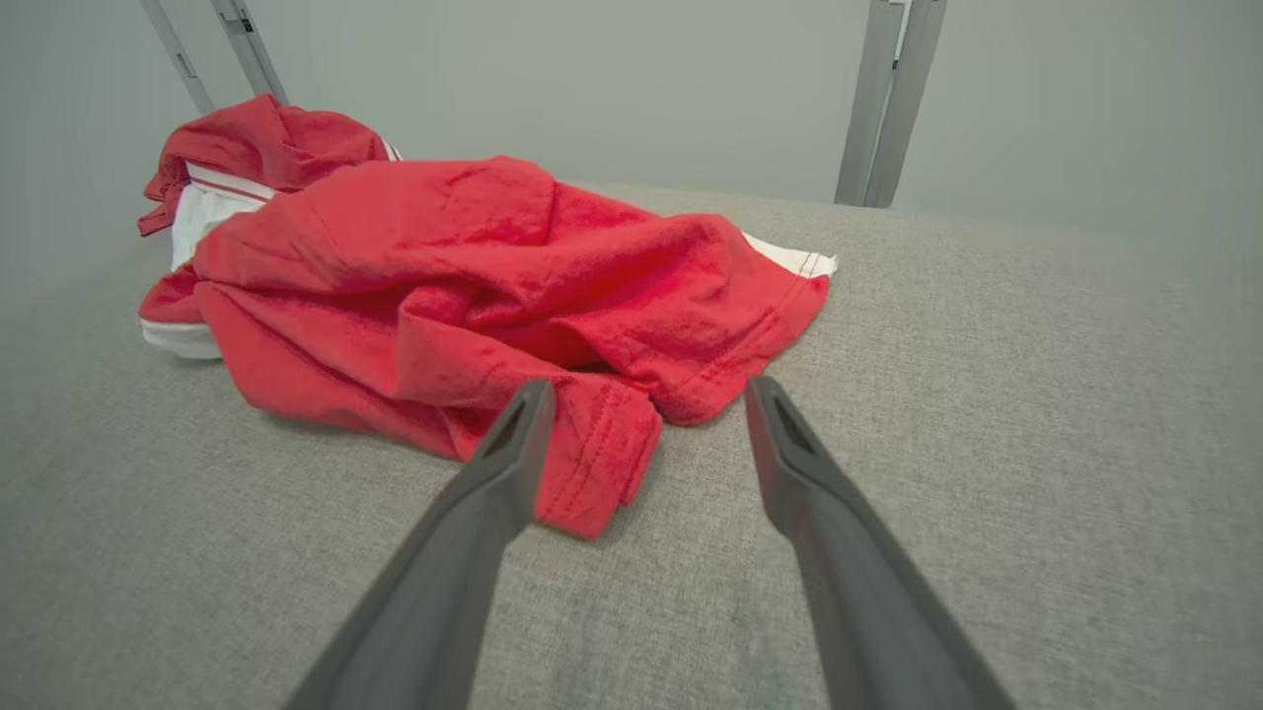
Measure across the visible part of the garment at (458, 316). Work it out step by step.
True span ≈ 13.9 cm
Edges: (412, 444), (517, 159)
Apparent span = √((517 − 412)² + (444 − 159)²) = 304 px
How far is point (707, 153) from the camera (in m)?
0.667
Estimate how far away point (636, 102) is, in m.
0.657
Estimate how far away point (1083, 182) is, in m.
0.538
